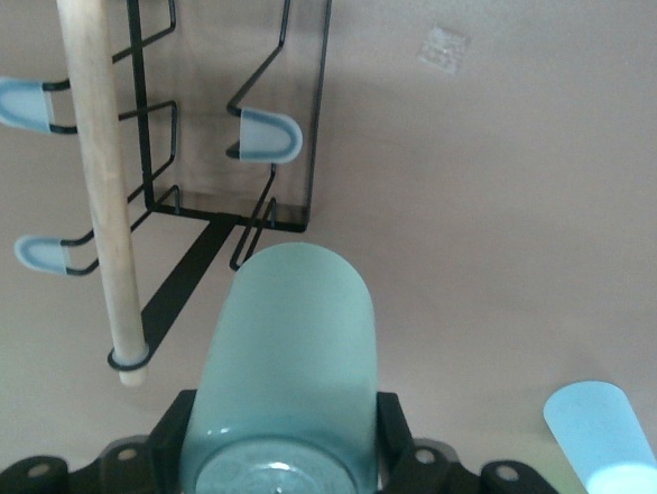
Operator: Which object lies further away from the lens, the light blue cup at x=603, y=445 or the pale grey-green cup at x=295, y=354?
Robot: The light blue cup
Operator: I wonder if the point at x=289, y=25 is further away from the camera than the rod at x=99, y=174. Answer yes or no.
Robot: Yes
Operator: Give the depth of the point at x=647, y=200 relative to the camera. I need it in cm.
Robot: Roughly 32.1 centimeters
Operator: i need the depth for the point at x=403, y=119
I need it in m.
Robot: Roughly 0.308 meters
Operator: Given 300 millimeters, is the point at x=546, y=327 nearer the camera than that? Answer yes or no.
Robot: No
